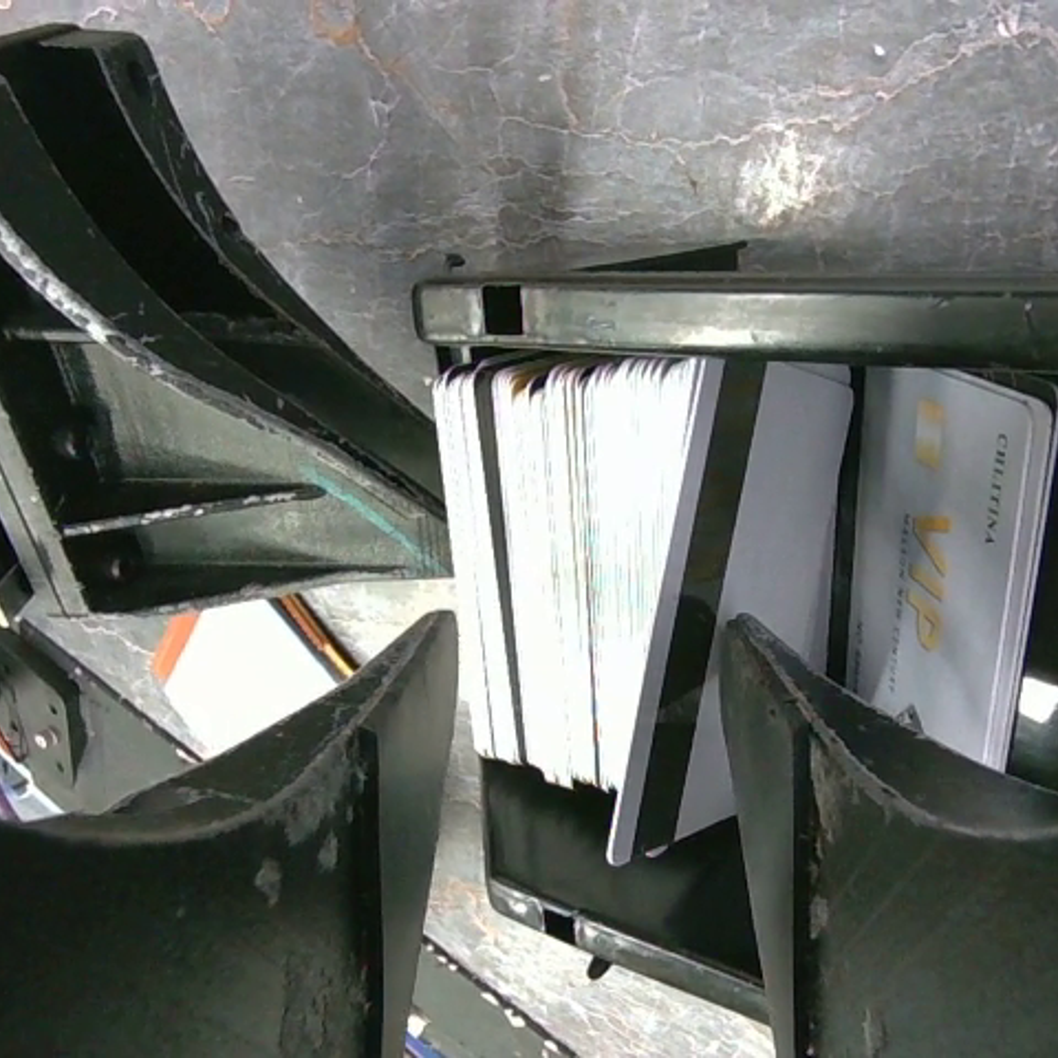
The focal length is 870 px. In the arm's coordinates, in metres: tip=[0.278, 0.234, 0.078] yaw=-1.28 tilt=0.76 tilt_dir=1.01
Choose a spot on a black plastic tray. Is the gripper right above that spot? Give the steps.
Black plastic tray: pixel (843, 316)
Where the gripper would land: (610, 614)
Gap right in the picture: about 0.043 m
Gap up in the picture: about 0.057 m
Picture right, in the arm's axes = (cos(yaw), sin(yaw)) = (cos(-1.28), sin(-1.28)) = (0.287, -0.958)
Picture up, in the arm's axes = (-sin(yaw), cos(yaw)) = (0.958, 0.287)
Move = gap right * picture right + gap up * picture up = 0.043 * (0.287, -0.958) + 0.057 * (0.958, 0.287) = (0.067, -0.025) m
Goal = tip + move = (0.278, 0.234) + (0.067, -0.025) = (0.345, 0.209) m
Length of the move = sqrt(0.067^2 + (-0.025)^2) = 0.072 m
Lined up (within 0.02 m)? 0.072 >= 0.02, so no
